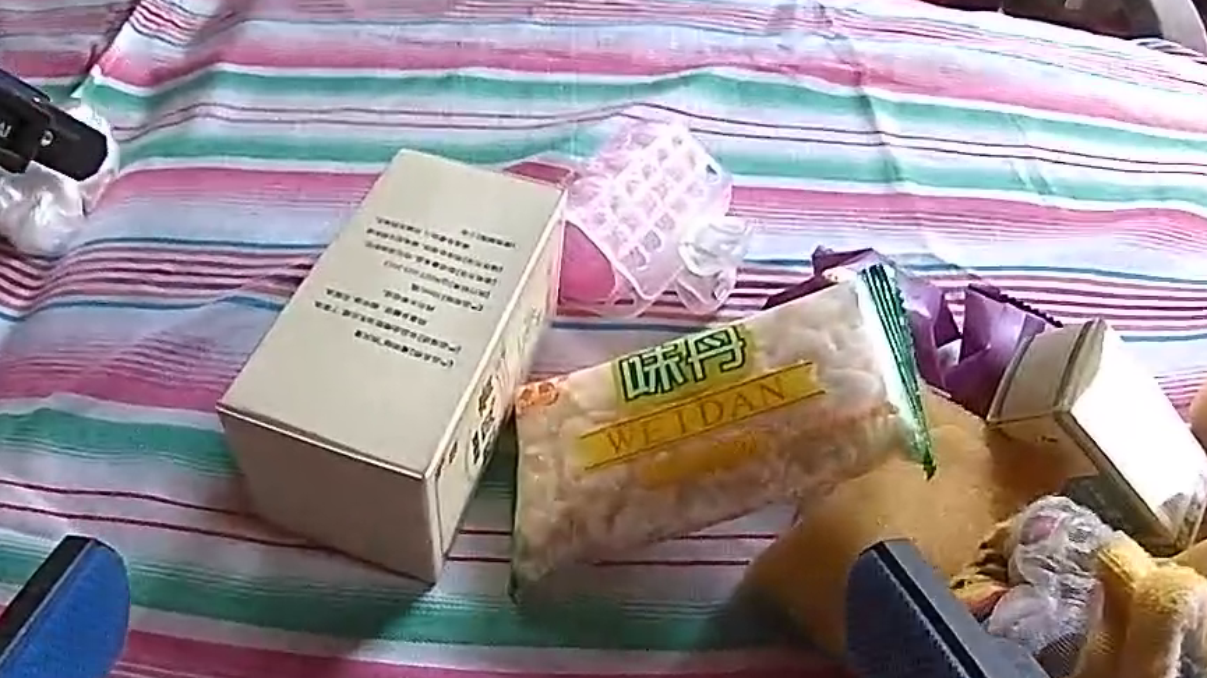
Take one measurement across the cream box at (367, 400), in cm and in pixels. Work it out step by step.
True size ≈ 10.6 cm
Edge pixels: (309, 537), (469, 164)
Apparent size = √((469 - 309)² + (537 - 164)²) = 406 px
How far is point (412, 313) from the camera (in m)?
0.201
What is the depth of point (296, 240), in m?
0.287
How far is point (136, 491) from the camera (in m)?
0.218
